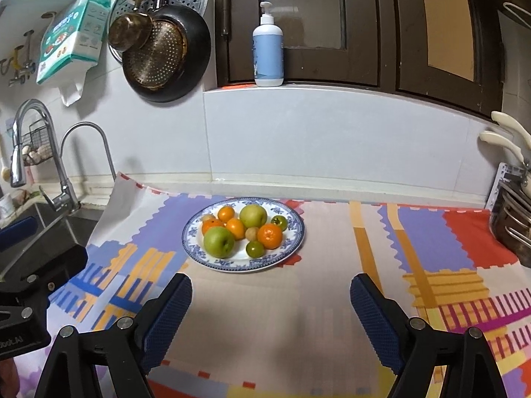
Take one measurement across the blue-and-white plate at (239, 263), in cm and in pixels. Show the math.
Real span: about 21.5 cm
Edge pixels: (182, 241), (304, 228)
Span in pixels = sqrt((304 - 182)^2 + (241 - 228)^2) = 123 px
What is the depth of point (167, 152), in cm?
50.0
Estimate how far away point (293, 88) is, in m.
0.392
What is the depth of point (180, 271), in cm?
33.0
